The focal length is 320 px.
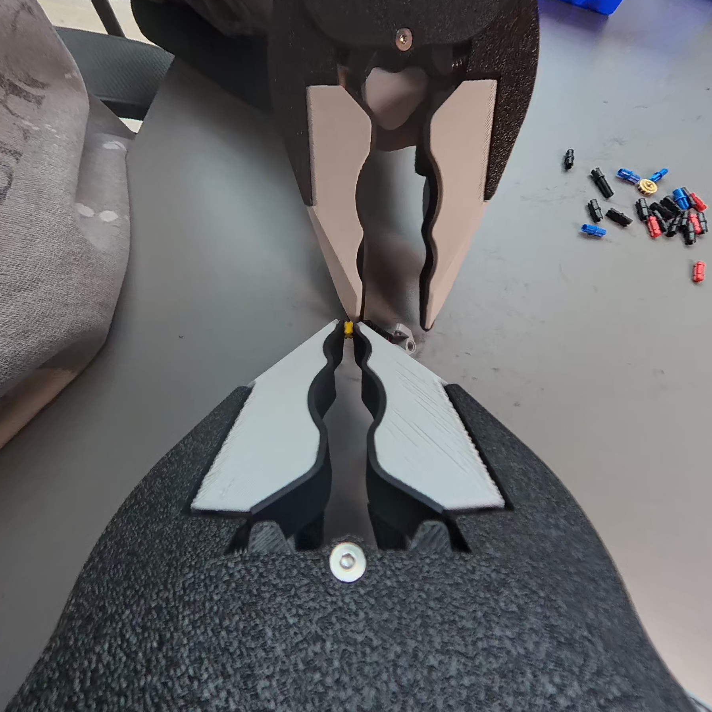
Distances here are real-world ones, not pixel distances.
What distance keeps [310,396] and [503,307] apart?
0.148m

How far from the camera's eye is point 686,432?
0.176 metres

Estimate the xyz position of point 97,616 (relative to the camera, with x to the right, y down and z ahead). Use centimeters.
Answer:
(-3.9, 4.0, 4.8)

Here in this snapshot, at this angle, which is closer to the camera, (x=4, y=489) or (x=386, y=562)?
(x=386, y=562)

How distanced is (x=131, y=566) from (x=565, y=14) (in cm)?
50.3

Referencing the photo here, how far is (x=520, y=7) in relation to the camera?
11.0cm

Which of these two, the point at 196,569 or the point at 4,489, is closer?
the point at 196,569

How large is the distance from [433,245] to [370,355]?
0.220 ft

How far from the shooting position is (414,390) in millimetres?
95

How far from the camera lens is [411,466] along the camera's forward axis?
72mm

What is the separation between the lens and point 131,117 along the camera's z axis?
11.98 inches

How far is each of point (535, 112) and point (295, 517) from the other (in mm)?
333

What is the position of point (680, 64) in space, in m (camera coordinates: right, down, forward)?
(0.301, -0.269, 0.300)

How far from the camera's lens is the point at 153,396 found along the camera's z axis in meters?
0.152

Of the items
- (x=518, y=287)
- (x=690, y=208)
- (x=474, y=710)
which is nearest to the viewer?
(x=474, y=710)

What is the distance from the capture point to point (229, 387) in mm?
158

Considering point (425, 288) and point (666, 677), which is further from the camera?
point (425, 288)

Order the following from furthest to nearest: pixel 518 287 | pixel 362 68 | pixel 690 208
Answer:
pixel 690 208 → pixel 518 287 → pixel 362 68

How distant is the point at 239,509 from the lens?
0.063 metres

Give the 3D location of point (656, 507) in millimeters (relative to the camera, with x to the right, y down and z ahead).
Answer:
(149, 75, 161)

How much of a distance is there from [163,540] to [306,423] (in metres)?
0.037

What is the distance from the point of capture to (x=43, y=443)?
0.460 ft

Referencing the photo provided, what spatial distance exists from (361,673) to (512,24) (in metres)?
0.179
